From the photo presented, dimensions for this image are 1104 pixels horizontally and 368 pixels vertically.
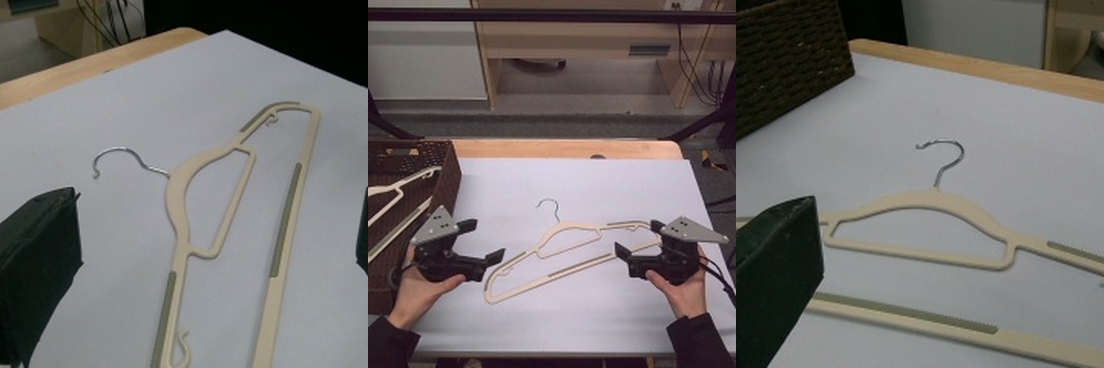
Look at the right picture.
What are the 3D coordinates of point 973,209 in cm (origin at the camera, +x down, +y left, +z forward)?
(2.2, -4.5, 29.1)

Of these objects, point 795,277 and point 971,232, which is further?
point 971,232

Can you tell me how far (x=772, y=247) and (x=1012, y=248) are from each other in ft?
0.683

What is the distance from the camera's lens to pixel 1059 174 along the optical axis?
307mm

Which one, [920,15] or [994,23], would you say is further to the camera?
[920,15]

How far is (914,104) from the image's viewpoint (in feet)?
1.452

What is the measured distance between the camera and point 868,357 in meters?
0.215

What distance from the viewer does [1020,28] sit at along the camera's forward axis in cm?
141.8

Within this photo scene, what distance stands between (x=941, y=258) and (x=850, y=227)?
8.6 centimetres

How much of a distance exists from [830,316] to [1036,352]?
13.3 cm

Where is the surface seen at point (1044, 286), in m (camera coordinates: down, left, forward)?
(0.068, -0.084, 0.228)

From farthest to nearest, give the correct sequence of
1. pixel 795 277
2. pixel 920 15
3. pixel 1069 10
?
pixel 920 15 → pixel 1069 10 → pixel 795 277

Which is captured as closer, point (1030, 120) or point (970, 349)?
point (970, 349)

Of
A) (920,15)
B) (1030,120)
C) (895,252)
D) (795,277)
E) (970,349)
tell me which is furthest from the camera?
(920,15)

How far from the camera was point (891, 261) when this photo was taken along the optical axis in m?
0.266

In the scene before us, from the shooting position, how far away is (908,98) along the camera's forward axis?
459 mm

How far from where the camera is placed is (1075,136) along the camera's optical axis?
0.343 meters

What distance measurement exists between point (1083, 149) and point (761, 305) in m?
0.323

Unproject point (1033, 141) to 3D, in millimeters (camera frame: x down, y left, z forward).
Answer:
(-43, -115, 349)

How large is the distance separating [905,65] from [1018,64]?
1133 mm

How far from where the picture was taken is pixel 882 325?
0.750 feet

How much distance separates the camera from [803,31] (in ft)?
1.485

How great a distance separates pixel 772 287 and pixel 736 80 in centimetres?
40.3
